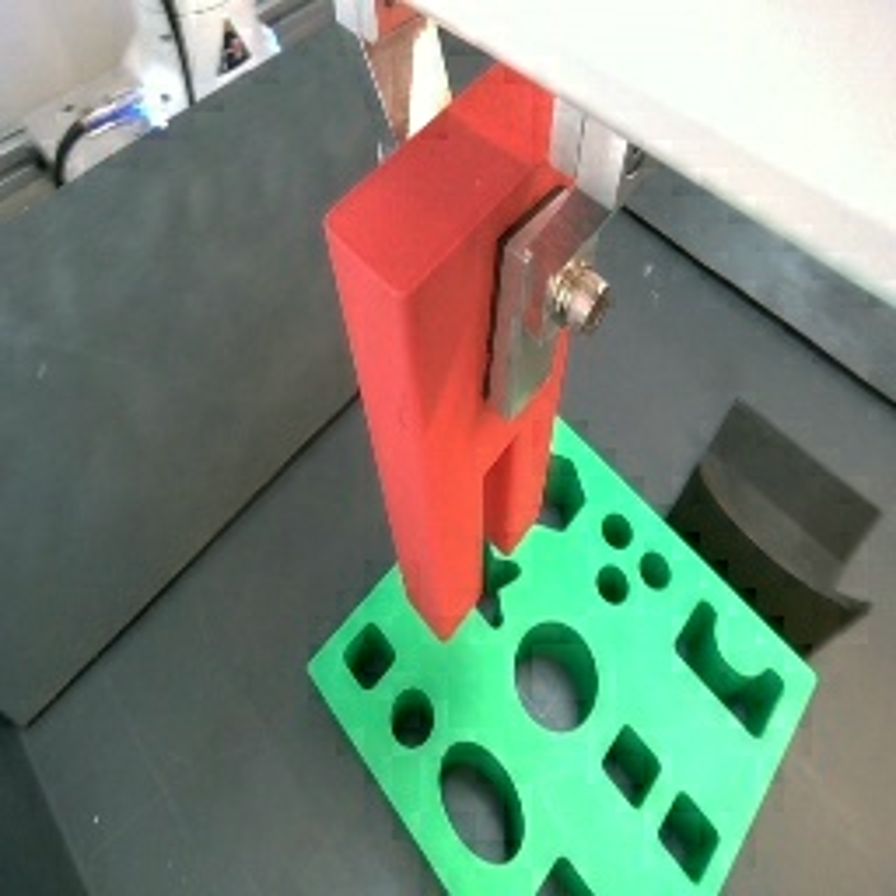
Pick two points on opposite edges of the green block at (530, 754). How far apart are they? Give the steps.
Real size ≈ 22.8 cm
Endpoints: (427, 858), (712, 574)
Apparent size = √((712 - 427)² + (858 - 574)²) = 402 px
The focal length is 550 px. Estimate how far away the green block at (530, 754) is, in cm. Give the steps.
Depth = focal length × real size / apparent size = 550 × 22.8 / 402 = 31.2 cm
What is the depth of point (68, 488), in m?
0.353
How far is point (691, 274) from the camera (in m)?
0.562
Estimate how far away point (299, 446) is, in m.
0.459
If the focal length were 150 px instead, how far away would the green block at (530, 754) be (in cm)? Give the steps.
Depth = focal length × real size / apparent size = 150 × 22.8 / 402 = 8.5 cm
